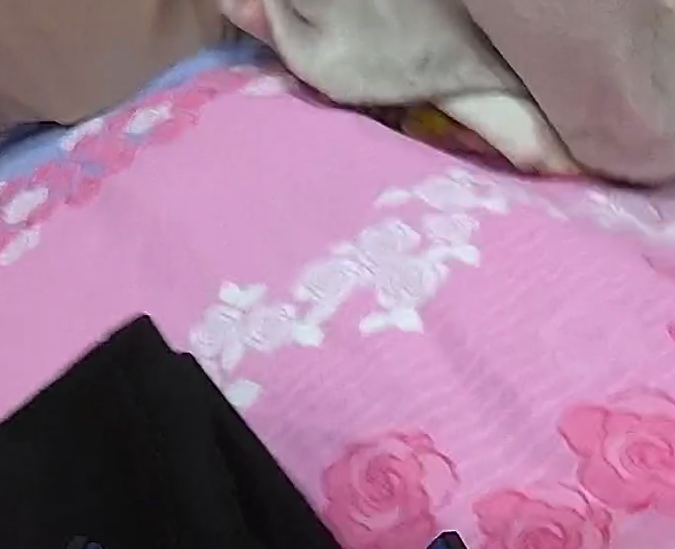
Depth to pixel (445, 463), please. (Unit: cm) about 14.9 centimetres
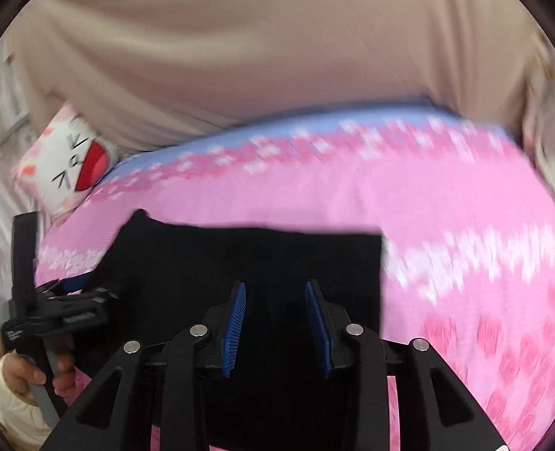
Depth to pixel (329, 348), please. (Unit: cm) about 6.8 centimetres
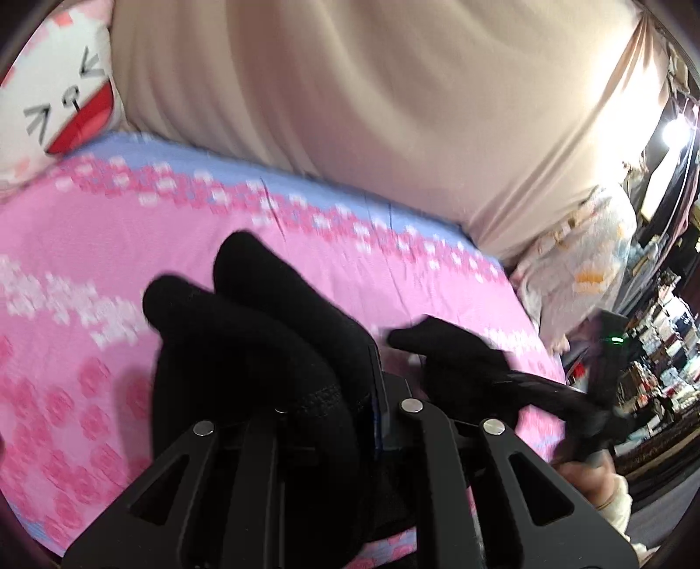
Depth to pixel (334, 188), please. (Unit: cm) about 59.7 centimetres
